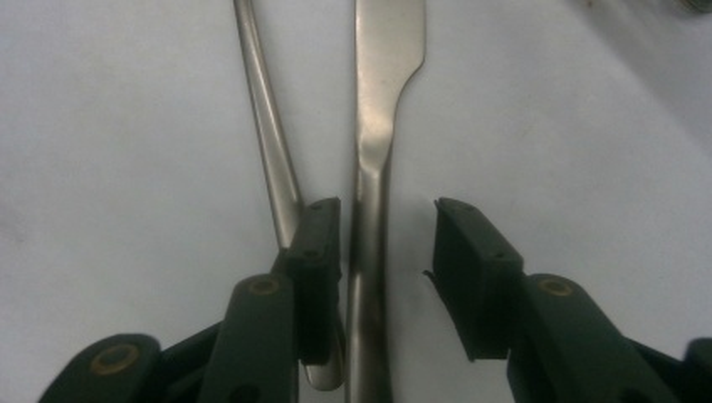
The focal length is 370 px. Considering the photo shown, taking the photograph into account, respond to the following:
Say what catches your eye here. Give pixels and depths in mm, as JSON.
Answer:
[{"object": "adjacent fork", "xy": [267, 126], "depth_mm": 113}, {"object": "knife", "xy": [378, 168], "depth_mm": 116}]

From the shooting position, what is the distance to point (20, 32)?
0.359 ft

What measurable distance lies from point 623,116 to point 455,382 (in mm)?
103

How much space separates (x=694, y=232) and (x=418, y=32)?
0.112 metres

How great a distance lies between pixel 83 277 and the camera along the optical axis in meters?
0.117

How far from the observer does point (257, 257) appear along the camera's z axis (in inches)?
4.65

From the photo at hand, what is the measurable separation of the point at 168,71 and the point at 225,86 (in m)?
0.018

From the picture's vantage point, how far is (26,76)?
0.111 metres

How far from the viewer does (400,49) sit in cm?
11.2

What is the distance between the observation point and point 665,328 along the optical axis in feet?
0.403

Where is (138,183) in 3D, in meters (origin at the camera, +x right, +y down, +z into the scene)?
(-0.069, -0.006, 0.115)

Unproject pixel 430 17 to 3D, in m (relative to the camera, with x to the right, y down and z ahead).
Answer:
(0.023, -0.057, 0.112)

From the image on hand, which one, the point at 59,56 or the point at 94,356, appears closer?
the point at 94,356

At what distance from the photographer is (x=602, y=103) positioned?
0.115 m

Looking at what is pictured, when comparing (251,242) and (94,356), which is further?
(251,242)

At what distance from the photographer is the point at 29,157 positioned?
0.113 meters

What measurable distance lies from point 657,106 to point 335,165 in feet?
0.343
